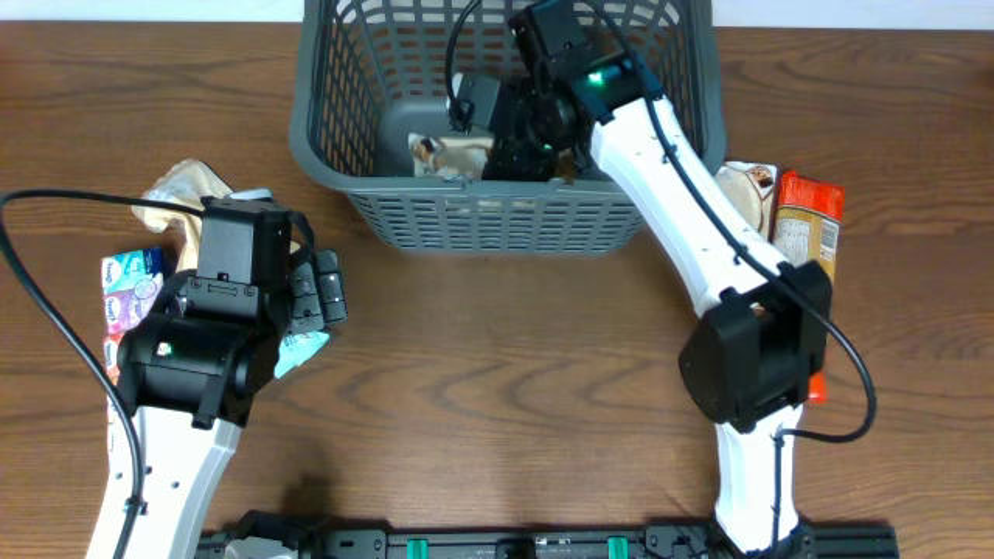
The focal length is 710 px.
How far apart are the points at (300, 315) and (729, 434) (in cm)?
37.8
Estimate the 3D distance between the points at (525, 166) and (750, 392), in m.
0.334
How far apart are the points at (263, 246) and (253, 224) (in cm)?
2.5
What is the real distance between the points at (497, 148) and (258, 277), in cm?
31.6
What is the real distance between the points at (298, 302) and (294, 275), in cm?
2.4
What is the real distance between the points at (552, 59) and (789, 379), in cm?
33.2
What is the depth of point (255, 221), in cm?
48.7
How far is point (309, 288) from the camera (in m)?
0.623
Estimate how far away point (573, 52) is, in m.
0.629
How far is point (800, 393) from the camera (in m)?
0.553
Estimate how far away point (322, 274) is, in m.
0.648
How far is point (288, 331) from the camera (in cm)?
62.9
